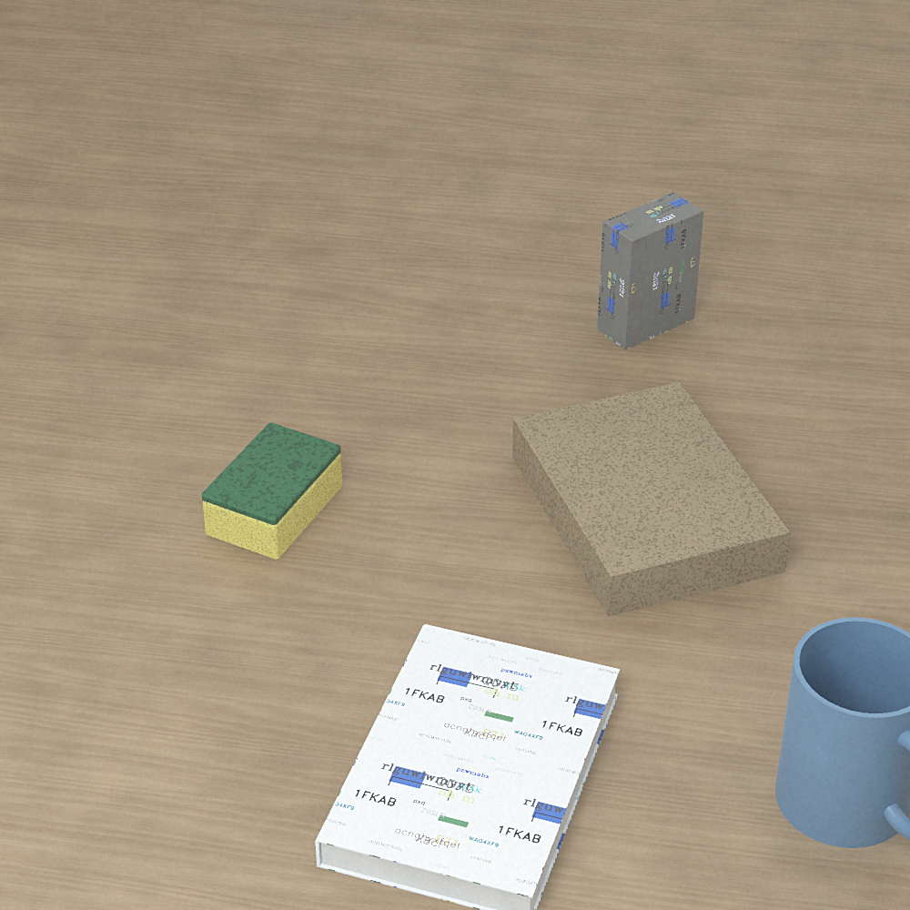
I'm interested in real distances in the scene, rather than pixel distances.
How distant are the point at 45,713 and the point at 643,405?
449 mm

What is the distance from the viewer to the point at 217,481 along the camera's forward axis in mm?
1348

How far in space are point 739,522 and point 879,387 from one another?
0.747ft

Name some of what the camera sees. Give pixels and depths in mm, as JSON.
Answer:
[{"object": "sponge", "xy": [272, 490], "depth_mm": 1341}]

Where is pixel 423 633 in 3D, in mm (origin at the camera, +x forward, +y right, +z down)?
(1258, -19, 107)

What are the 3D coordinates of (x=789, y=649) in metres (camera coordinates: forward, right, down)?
(1.279, 0.204, 0.119)

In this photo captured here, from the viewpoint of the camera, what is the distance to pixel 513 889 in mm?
1106

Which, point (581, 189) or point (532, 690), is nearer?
point (532, 690)

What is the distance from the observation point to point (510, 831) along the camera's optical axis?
1137 mm

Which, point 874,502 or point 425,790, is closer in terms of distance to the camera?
point 425,790

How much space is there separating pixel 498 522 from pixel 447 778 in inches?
9.74

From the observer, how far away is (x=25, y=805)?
1.180m

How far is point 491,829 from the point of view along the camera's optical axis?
1.138 m

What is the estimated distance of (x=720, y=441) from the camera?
1.381m

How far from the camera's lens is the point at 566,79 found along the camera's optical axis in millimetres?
1836

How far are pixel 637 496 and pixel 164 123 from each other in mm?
647

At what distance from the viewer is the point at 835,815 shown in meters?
1.143
